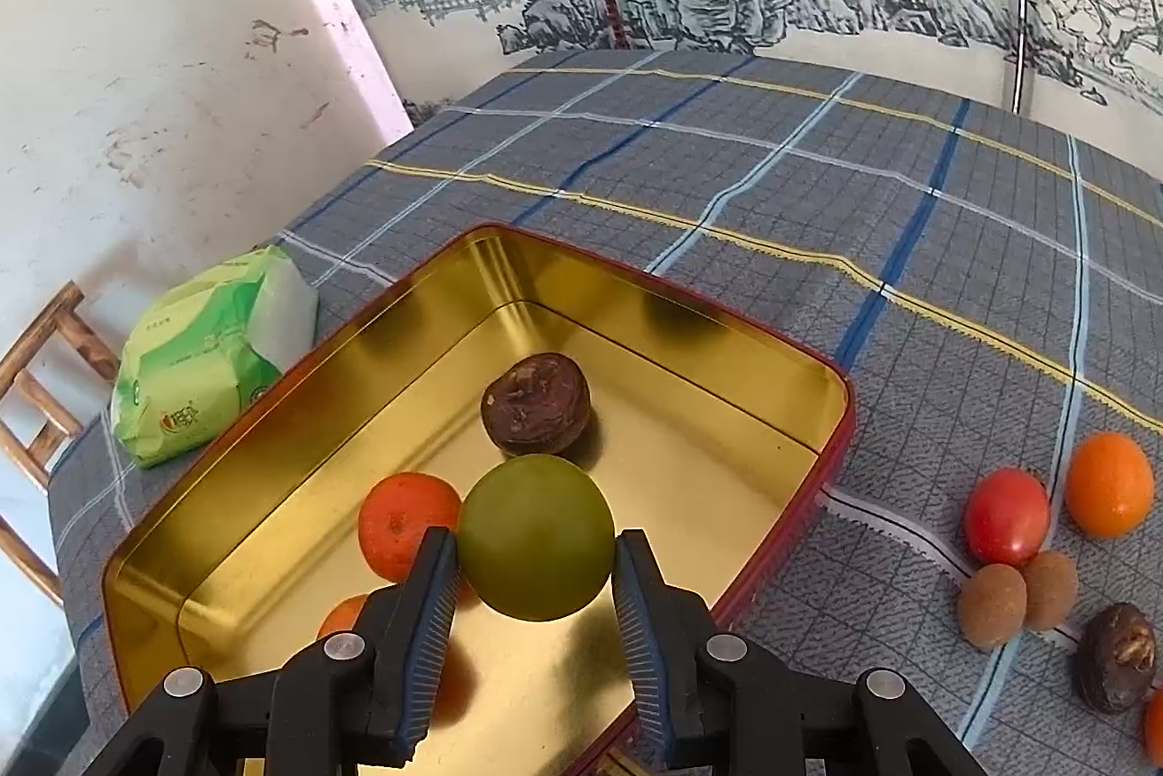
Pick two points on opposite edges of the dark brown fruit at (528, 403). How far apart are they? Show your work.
Real size: about 4.0 cm
Edge pixels: (481, 405), (589, 402)
Apparent size = sqrt((589 - 481)^2 + (405 - 402)^2) = 108 px
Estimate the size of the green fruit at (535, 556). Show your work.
Real size: about 3.7 cm
Edge pixels: (535, 455), (535, 620)
Apparent size = 620 - 455 = 165 px
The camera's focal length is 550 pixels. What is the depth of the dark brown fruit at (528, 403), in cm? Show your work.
Depth = focal length * real size / apparent size = 550 * 4.0 / 108 = 20.4 cm
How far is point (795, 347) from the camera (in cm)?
14.5
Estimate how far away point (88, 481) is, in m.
0.300
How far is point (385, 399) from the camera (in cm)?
24.4
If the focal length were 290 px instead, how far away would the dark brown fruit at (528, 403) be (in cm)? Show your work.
Depth = focal length * real size / apparent size = 290 * 4.0 / 108 = 10.7 cm
